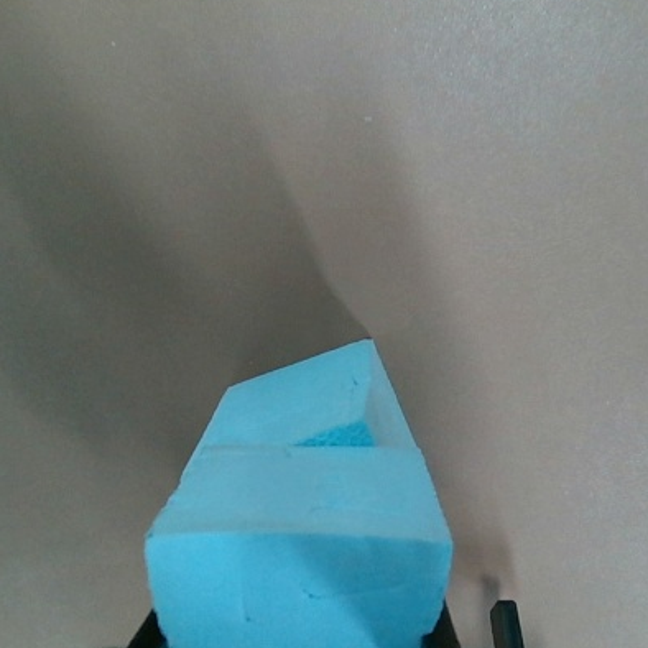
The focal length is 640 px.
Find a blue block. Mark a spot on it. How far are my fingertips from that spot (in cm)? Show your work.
Where the fingertips would meet: at (303, 618), depth ≈ 16.4 cm
Blue block: at (300, 543), depth ≈ 12.0 cm
Ahead = object depth - fingertip depth = 12.0 - 16.4 = -4.4 cm
Right of the fingertips ≈ 0.2 cm
Down from the fingertips ≈ -3.1 cm
Distance = sqrt(ahead^2 + right^2 + down^2) = sqrt((-4.4)^2 + 0.2^2 + (-3.1)^2) = 5.4 cm
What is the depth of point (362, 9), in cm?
18.6
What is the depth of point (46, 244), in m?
0.22
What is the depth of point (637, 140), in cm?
19.7
